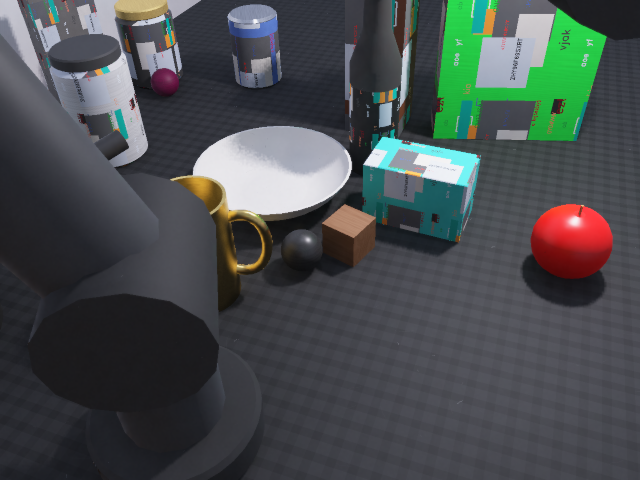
Need depth of the ball at <301, 250> from the camera. No need to be exact.
Roughly 58 centimetres from the viewpoint.
Need depth of the can at <255, 46> from the camera. No need to be exact.
Roughly 88 centimetres from the viewpoint.
Need depth of the jar at <147, 39> from the camera. No need to be exact.
Roughly 89 centimetres from the viewpoint.
Need depth of the box at <420, 187> from the camera. No need to be exact.
Roughly 61 centimetres from the viewpoint.
Need depth of the spot at <376, 90> from the camera. No need to be exact.
Roughly 66 centimetres from the viewpoint.
Need depth of the spot at <131, 118> from the camera. No need to be exact.
Roughly 74 centimetres from the viewpoint.
how far is it the box at <420, 187> to the jar at <147, 39>
No need to be exact.
That's roughly 52 centimetres.
Which of the spot at <215, 38> or the spot at <336, 196> is the shorter distance from the camera?
The spot at <336, 196>, by the look of it.
